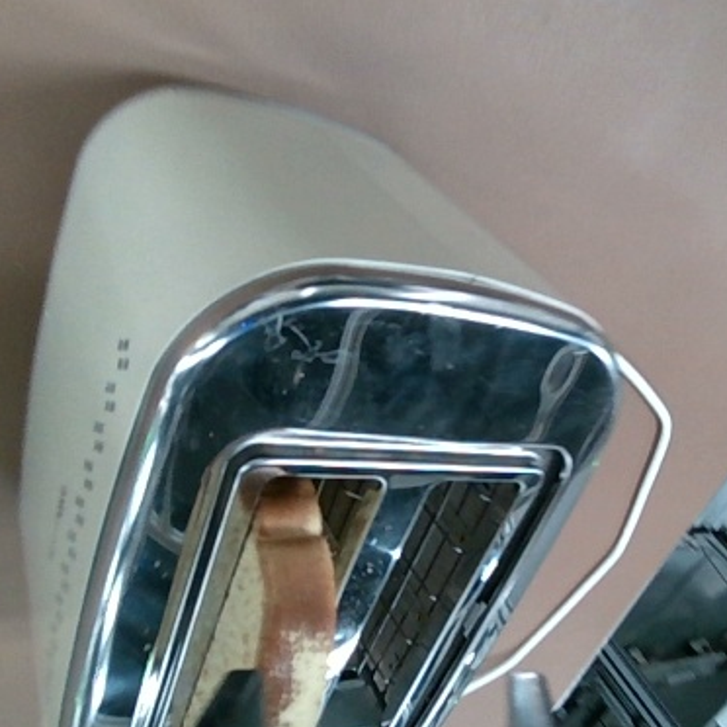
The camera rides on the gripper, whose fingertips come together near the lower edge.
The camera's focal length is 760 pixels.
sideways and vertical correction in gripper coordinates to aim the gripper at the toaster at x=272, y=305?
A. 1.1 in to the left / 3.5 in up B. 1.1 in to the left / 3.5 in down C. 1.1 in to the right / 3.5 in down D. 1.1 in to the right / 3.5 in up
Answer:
A
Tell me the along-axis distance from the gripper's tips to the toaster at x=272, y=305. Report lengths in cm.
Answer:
1.7 cm
